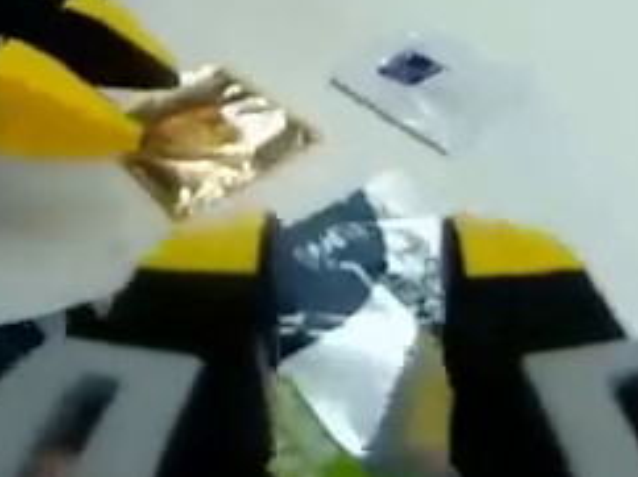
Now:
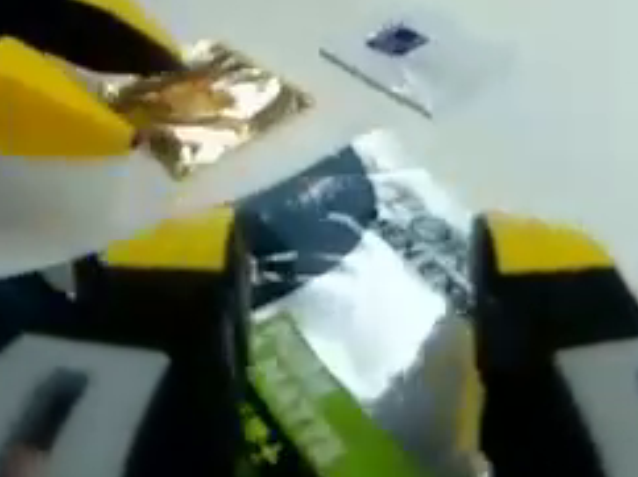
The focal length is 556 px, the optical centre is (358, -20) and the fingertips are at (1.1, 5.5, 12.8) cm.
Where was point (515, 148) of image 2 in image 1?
[533, 190]
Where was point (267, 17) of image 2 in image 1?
[272, 38]
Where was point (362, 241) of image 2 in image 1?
[371, 295]
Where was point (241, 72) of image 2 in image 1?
[245, 102]
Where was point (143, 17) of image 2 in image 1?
[142, 32]
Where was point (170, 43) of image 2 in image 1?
[170, 61]
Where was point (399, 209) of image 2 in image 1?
[410, 261]
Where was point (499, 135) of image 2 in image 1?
[516, 175]
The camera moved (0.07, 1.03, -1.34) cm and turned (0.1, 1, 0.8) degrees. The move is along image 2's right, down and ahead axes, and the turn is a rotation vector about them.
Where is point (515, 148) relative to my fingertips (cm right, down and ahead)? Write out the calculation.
In image 1: (533, 190)
Lens distortion: too large to triangulate
Depth: about 18.5 cm
Right of the camera: about 5.6 cm
Down from the camera: about 6.0 cm
From the fingertips = (right, down, depth) - fingertips = (5.6, 6.0, 18.5) - (1.1, 5.5, 12.8) = (4.5, 0.5, 5.7) cm
Between the fingers? no
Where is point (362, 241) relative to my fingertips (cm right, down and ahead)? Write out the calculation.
In image 1: (371, 295)
Lens distortion: too large to triangulate
Depth: about 14.3 cm
Right of the camera: about 0.1 cm
Down from the camera: about 7.3 cm
From the fingertips = (right, down, depth) - fingertips = (0.1, 7.3, 14.3) - (1.1, 5.5, 12.8) = (-1.0, 1.8, 1.5) cm
Between the fingers? no
